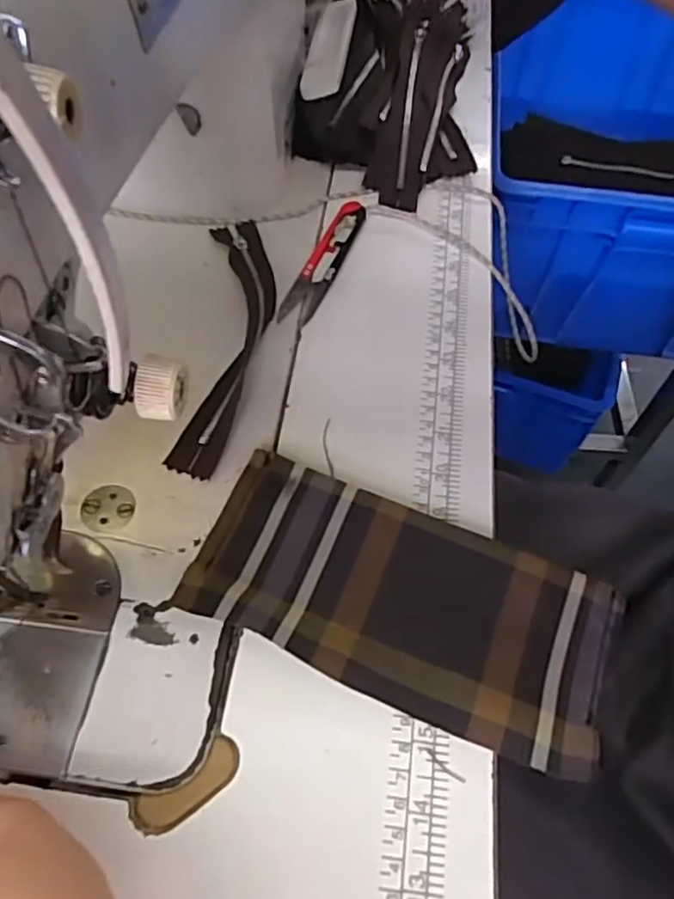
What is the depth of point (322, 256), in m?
0.407
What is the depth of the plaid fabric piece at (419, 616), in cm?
29.7
